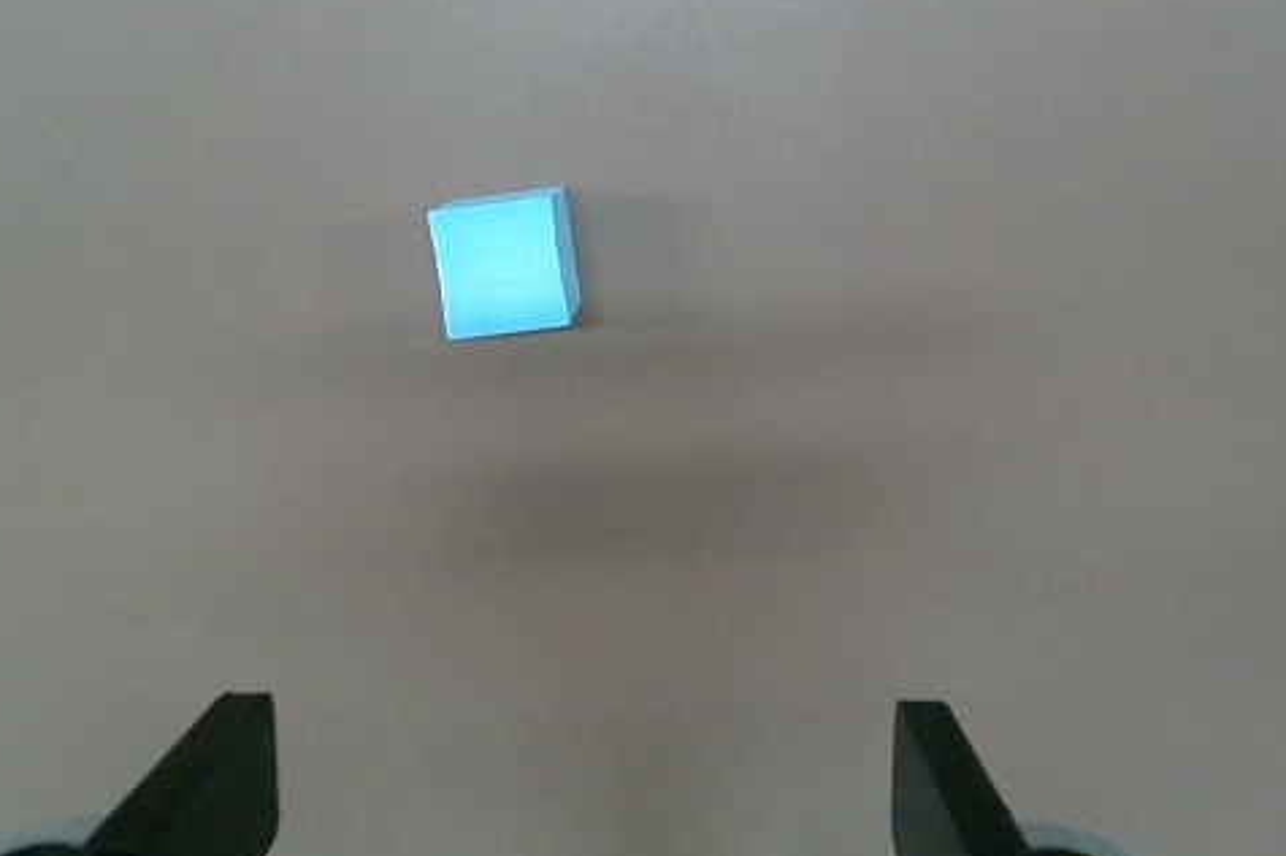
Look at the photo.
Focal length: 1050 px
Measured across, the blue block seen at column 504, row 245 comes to 6.3 cm.
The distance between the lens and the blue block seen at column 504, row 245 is 48.3 cm.
